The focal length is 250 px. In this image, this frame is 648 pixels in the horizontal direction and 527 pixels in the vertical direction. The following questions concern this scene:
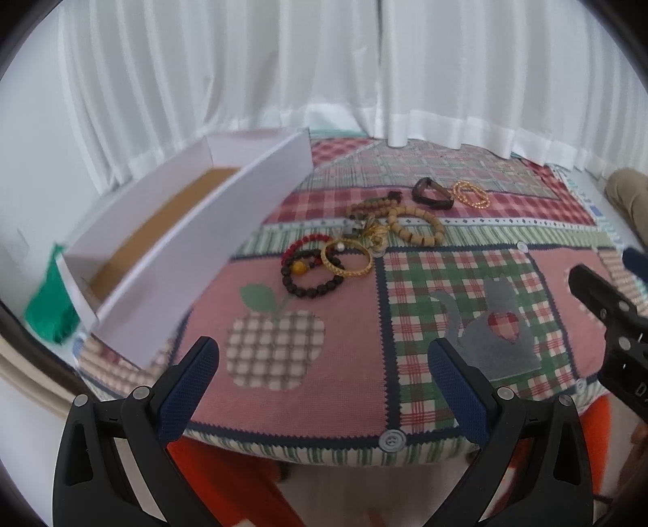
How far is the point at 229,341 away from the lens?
26.0 centimetres

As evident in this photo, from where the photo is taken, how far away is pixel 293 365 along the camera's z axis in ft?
0.77

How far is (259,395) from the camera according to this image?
21.2 cm

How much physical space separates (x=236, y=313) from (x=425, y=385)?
0.22 metres

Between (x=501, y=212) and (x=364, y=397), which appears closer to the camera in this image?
(x=364, y=397)

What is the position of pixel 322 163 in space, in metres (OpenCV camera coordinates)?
(0.002, -0.237, 0.529)

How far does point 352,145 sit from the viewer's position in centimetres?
58.9

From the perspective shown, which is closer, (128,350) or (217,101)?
(128,350)

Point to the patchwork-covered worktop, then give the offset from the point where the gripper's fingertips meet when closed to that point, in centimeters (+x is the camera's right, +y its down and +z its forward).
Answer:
[344, 389], offset (2.1, 7.6, 7.9)

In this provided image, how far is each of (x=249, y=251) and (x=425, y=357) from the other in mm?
274

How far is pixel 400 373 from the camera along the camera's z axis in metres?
0.21

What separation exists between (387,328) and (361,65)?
62.3cm

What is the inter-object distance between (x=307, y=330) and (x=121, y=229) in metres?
0.46

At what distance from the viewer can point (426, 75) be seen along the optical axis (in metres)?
0.45

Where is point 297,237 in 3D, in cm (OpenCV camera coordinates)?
(-3.6, -4.6, 36.4)

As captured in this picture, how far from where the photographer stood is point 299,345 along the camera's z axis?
0.25m

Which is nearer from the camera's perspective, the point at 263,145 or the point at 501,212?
the point at 501,212

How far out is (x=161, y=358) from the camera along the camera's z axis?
24.8 cm
